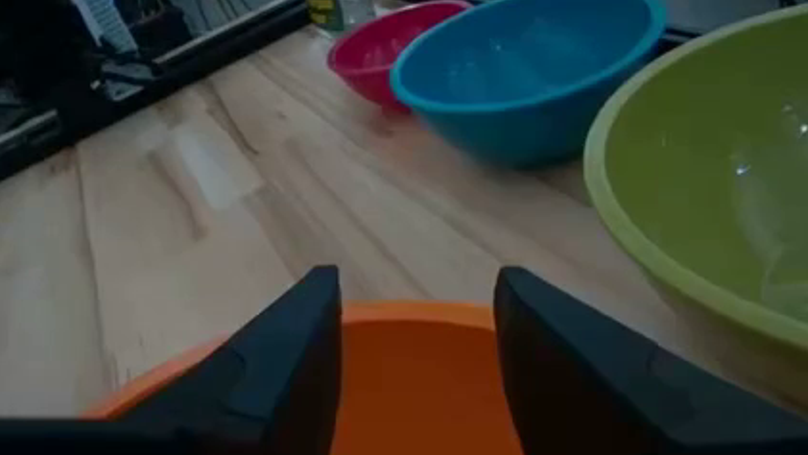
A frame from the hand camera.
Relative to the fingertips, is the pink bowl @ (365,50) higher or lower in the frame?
higher
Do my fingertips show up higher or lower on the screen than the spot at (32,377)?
higher
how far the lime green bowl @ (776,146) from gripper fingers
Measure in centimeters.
roughly 23.1 cm
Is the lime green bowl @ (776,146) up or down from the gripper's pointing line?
down
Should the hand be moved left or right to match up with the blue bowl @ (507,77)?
right
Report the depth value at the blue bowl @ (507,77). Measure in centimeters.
roughly 42.5 cm
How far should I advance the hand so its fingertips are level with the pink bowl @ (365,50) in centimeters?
roughly 42.3 cm
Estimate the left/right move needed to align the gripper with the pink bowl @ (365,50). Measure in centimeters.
0.3 cm left
